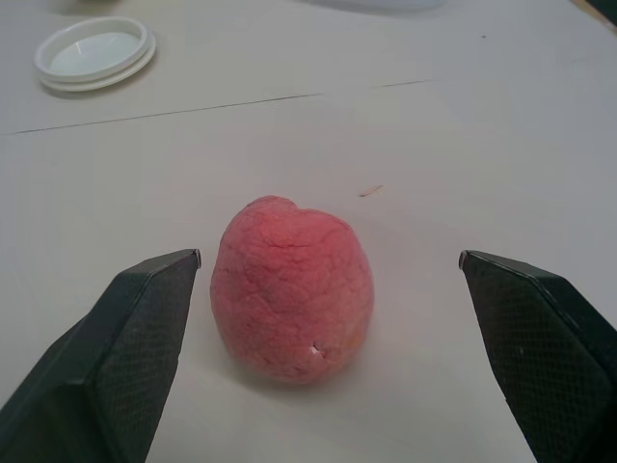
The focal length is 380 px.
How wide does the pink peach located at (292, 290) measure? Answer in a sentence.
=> In reality, the pink peach located at (292, 290) is 58 millimeters wide.
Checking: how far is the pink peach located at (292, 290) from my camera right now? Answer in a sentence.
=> Seen from the camera, the pink peach located at (292, 290) lies at a depth of 118 millimeters.
